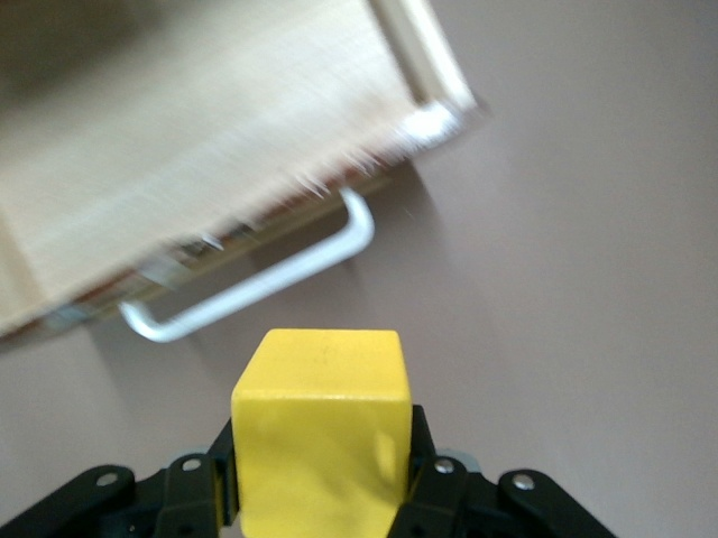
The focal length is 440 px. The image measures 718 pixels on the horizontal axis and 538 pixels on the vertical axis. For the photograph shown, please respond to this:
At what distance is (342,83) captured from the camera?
0.948 feet

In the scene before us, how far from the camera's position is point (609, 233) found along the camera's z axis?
0.398 meters

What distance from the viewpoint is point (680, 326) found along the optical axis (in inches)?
15.58

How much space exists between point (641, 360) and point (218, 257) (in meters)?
0.383

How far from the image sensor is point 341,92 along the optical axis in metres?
0.289

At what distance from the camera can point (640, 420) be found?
1.310 feet

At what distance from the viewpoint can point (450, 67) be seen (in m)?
0.240

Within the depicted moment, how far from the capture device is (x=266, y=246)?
417 mm

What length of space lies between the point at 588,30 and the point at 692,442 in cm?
39.1

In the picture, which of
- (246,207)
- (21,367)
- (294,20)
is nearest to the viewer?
(246,207)

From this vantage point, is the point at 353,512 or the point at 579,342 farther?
the point at 579,342

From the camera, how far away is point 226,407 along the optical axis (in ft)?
1.387

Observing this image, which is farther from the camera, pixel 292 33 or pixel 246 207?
pixel 292 33

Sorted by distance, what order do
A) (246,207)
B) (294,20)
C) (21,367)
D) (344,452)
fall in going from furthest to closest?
(21,367) > (294,20) > (246,207) > (344,452)

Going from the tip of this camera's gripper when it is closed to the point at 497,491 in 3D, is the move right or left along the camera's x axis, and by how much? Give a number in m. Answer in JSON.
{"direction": "right", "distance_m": 0.045}

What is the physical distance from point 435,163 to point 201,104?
21.1cm

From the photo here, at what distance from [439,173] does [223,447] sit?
1.095ft

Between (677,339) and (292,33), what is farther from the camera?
(677,339)

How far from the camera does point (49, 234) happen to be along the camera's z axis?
306mm

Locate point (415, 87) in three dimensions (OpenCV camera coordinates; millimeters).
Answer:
(35, -120, 283)

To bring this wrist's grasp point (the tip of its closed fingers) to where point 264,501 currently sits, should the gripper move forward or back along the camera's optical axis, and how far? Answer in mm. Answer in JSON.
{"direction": "back", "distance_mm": 43}

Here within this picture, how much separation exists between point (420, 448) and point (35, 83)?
35.2cm

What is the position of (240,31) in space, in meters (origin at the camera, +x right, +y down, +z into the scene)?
(-0.082, -0.161, 0.290)

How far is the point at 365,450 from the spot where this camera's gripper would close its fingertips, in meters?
0.050

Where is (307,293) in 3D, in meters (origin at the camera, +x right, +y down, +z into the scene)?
(-0.051, 0.021, 0.416)

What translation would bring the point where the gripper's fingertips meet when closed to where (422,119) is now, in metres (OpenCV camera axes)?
(0.044, -0.142, 0.073)

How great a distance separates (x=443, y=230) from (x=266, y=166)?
18.3 centimetres
